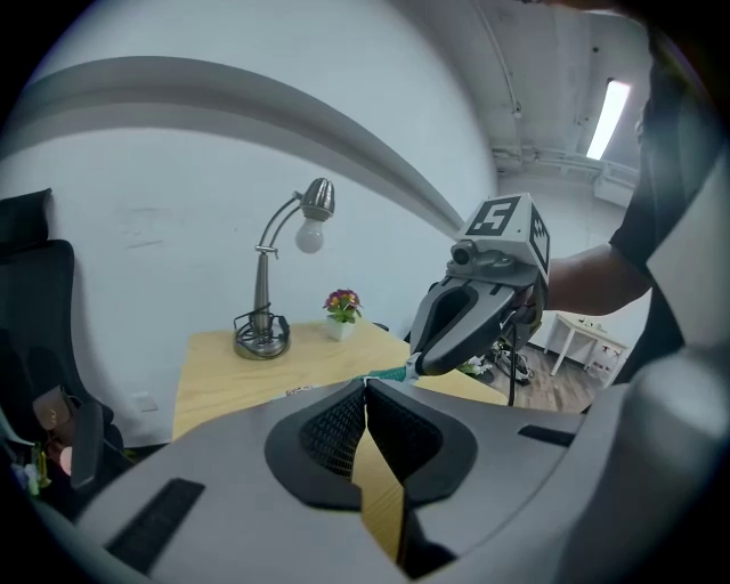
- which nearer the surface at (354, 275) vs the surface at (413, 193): the surface at (354, 275)
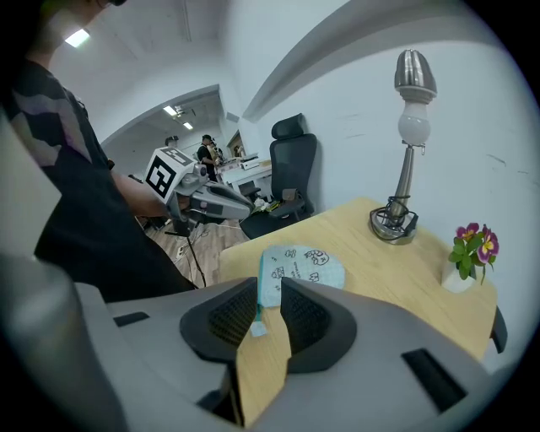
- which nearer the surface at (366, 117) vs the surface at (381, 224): the surface at (381, 224)
